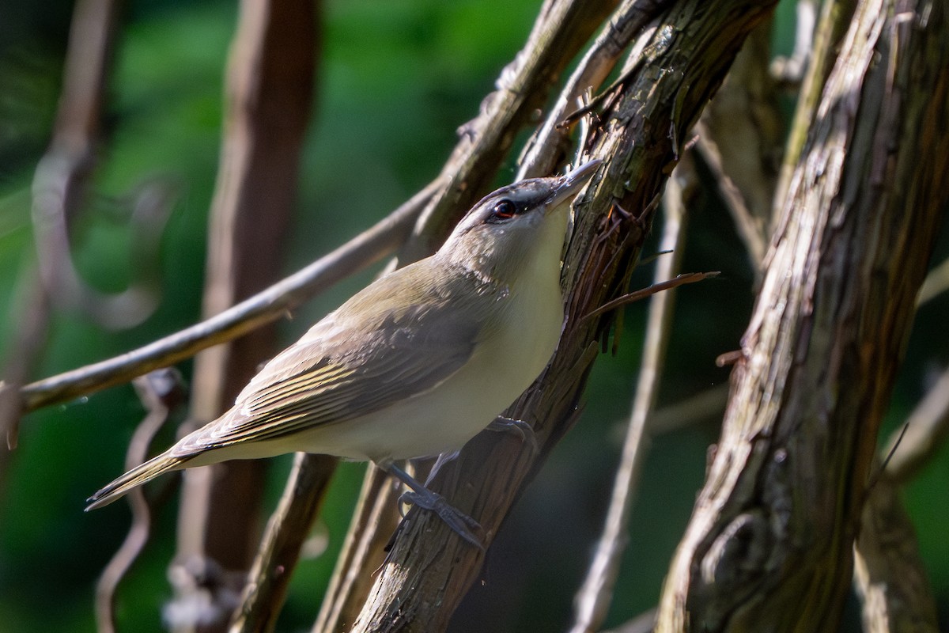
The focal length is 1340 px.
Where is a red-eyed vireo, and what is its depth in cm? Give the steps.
Pixel: (409, 350)
Opposite edges: (90, 506), (599, 161)
Size in pixels = √((599 - 90)² + (506 - 161)²) = 615 px
True size ≈ 13.0 cm
Depth = focal length · true size / size in pixels = 1340 · 13.0 / 615 = 28.3 cm
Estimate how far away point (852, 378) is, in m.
0.272
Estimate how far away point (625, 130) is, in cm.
27.4
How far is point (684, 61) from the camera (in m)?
0.276
